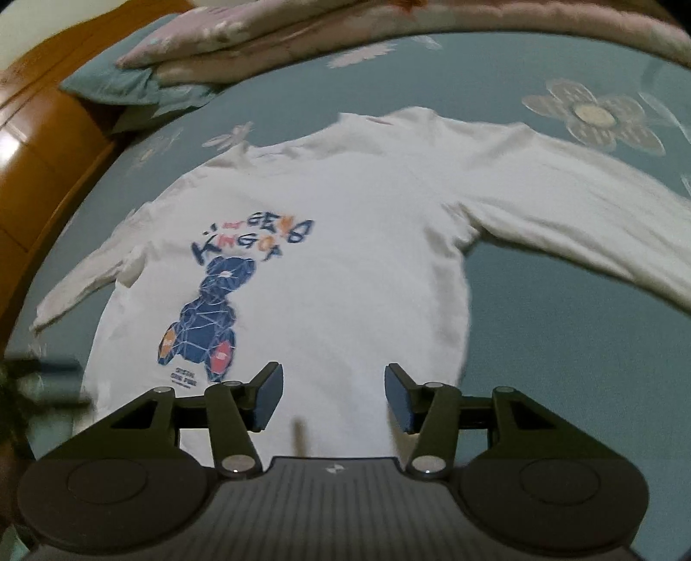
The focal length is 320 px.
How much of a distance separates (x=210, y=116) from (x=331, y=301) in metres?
0.653

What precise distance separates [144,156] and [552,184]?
901 mm

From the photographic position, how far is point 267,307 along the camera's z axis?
246mm

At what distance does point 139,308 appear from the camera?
0.322 m

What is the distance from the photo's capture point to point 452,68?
368mm

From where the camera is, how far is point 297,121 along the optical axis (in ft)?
1.363

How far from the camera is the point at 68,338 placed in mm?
383

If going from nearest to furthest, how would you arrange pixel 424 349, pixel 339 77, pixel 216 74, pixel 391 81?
pixel 424 349 → pixel 391 81 → pixel 339 77 → pixel 216 74

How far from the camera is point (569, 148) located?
0.209m

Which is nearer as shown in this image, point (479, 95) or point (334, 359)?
point (334, 359)

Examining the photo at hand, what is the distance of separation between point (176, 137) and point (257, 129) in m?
0.346

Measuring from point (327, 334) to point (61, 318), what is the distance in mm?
552

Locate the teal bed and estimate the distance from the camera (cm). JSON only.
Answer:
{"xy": [561, 366], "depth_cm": 14.8}

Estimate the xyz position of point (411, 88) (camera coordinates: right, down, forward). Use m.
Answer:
(0.102, -0.287, 0.364)

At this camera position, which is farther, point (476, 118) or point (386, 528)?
point (476, 118)

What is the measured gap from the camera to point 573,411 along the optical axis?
13.3cm

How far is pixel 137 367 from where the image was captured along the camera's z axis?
27.5 cm

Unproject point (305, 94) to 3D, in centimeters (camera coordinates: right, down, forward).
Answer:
(-5.5, -34.8, 47.0)
